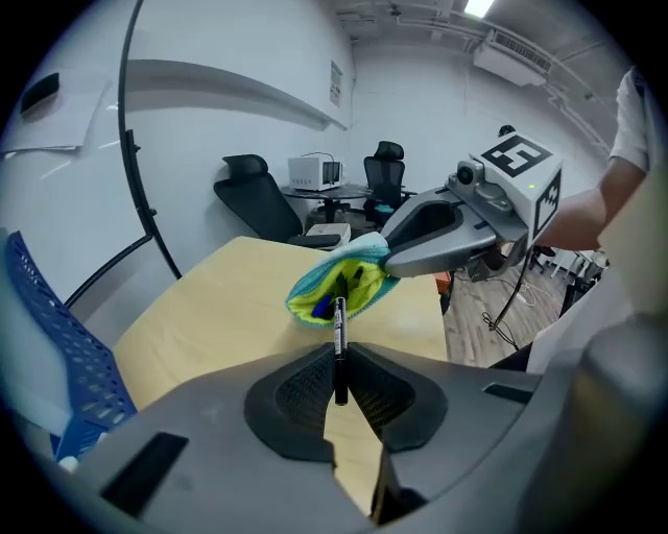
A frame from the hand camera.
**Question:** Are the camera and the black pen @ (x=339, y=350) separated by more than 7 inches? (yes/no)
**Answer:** no

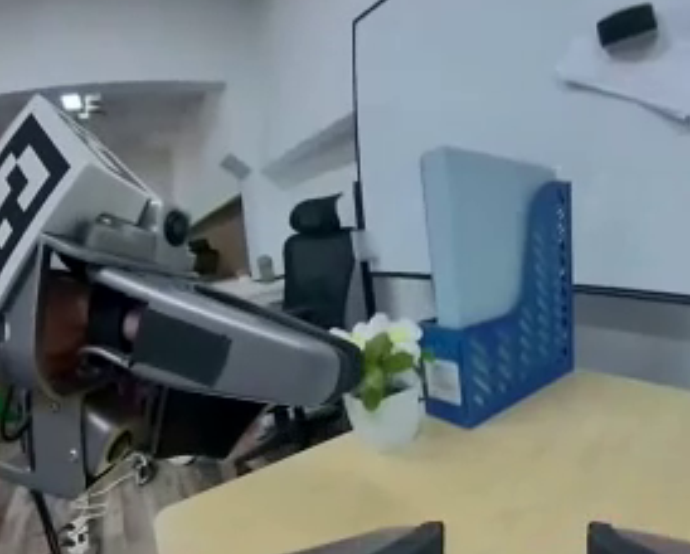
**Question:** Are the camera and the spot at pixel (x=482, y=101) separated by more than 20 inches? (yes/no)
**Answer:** yes

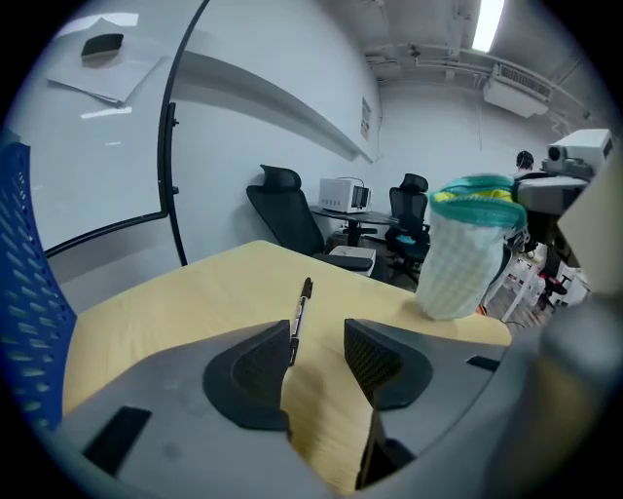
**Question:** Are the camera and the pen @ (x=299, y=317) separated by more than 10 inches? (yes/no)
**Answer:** no

